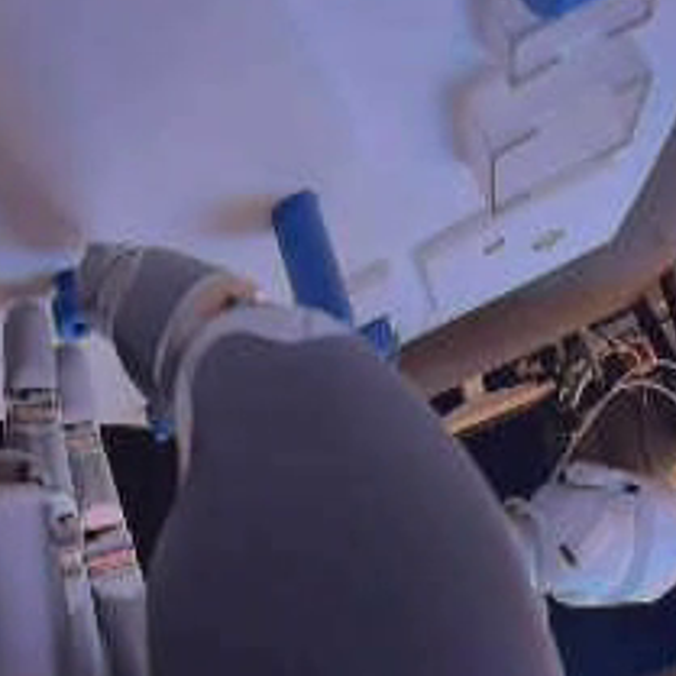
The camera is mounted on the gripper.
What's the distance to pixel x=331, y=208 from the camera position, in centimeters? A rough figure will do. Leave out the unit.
17
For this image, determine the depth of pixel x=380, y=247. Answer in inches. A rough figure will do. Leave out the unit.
8
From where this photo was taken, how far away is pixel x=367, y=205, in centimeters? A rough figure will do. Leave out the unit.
18
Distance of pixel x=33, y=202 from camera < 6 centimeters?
no
